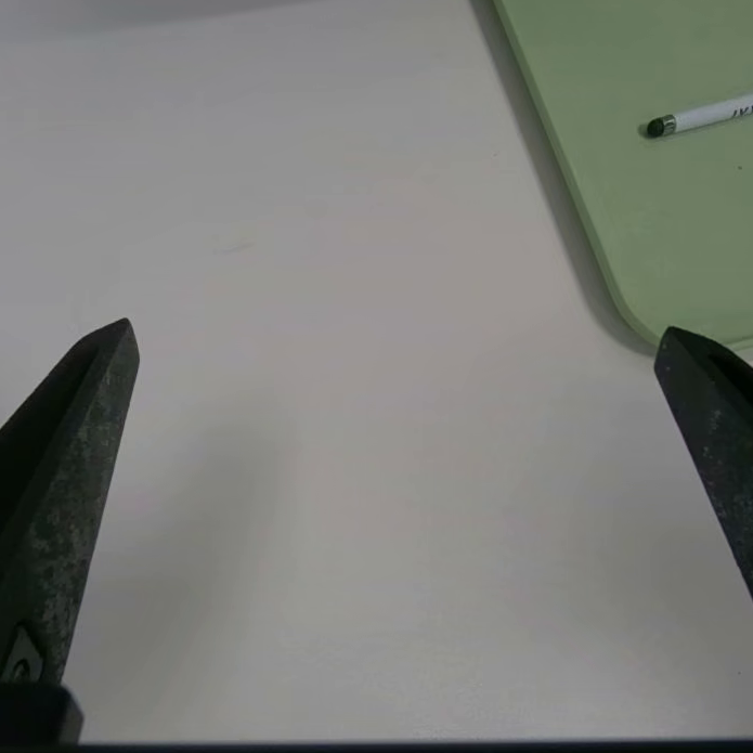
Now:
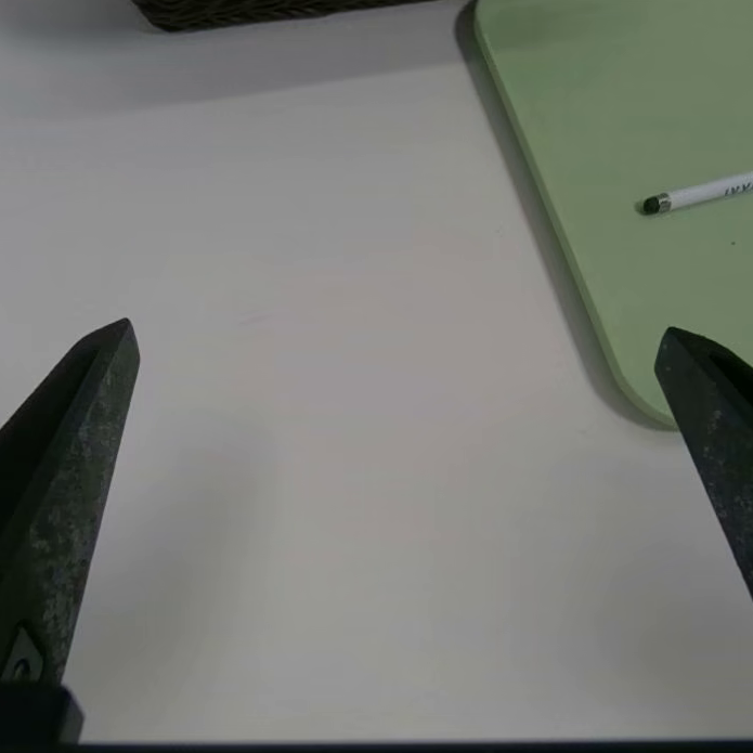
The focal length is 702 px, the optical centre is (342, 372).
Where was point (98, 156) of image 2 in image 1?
[76, 80]
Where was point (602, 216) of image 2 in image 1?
[606, 140]
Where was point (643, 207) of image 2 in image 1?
[646, 130]
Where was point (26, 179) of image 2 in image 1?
[1, 105]
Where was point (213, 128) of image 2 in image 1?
[197, 50]
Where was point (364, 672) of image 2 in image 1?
[361, 604]
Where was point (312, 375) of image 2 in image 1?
[304, 305]
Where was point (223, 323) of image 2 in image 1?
[211, 253]
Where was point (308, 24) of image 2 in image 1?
out of view
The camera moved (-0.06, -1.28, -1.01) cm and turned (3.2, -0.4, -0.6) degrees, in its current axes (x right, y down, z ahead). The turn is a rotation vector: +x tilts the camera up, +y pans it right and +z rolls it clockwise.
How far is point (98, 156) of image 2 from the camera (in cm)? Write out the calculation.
In image 1: (76, 80)
Lens distortion: small
Corrected for the turn = (76, 80) rotated by (-3.2, 0.4, 0.6) degrees = (90, 123)
Parallax in y = 123 - 156 = -33 px
Pixels from centre = 123 - 372 = -249 px
Depth = (focal length * move down - pixels from centre * move ahead) / parallax = (702 * (-1.28) - (-249) * (-1.01)) / (-33) = (-898.56 - 251.49) / (-33) = -1150.05 / (-33) = 34.9 cm
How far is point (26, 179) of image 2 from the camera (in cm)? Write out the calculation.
In image 1: (1, 105)
Lens distortion: small
Corrected for the turn = (1, 105) rotated by (-3.2, 0.4, 0.6) degrees = (16, 146)
Parallax in y = 146 - 179 = -33 px
Pixels from centre = 146 - 372 = -226 px
Depth = (focal length * move down - pixels from centre * move ahead) / parallax = (702 * (-1.28) - (-226) * (-1.01)) / (-33) = (-898.56 - 228.26) / (-33) = -1126.82 / (-33) = 34.1 cm
